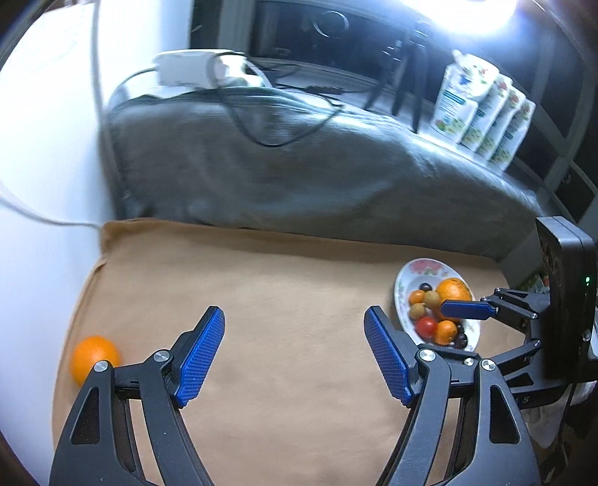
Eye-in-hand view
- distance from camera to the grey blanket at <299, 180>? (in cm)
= 27.1
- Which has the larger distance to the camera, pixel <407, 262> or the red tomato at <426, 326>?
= pixel <407, 262>
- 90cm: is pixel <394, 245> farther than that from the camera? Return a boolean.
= False
